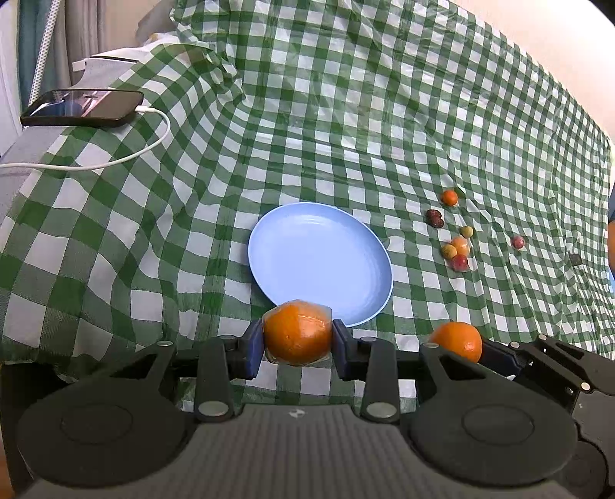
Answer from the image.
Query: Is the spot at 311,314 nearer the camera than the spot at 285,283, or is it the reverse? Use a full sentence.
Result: Of the spot at 311,314 and the spot at 285,283, the lower depth value goes to the spot at 311,314.
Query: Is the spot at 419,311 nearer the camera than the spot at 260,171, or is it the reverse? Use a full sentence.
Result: Of the spot at 419,311 and the spot at 260,171, the lower depth value goes to the spot at 419,311.
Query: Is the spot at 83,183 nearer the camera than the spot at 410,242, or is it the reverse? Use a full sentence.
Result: Of the spot at 83,183 and the spot at 410,242, the lower depth value goes to the spot at 83,183.
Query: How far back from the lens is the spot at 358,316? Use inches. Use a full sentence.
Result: From the viewpoint of this photo, the spot at 358,316 is 13.4 inches away.
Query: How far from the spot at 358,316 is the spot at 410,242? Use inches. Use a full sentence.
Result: The Euclidean distance from the spot at 410,242 to the spot at 358,316 measures 7.5 inches.
